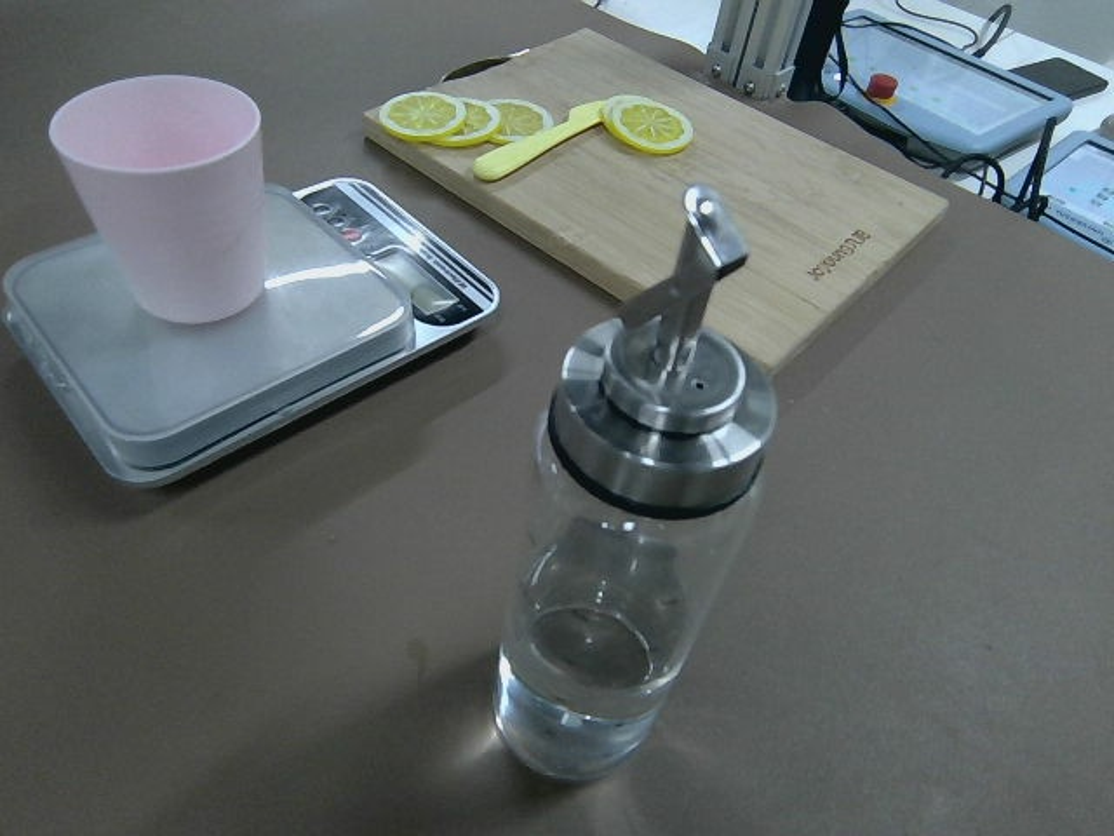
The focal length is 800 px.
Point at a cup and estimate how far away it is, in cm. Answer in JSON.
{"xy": [161, 152], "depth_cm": 35.1}
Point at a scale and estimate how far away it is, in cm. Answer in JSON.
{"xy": [366, 291], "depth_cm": 39.0}
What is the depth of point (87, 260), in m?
0.38
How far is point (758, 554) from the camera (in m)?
0.36
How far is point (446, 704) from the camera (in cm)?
29.7
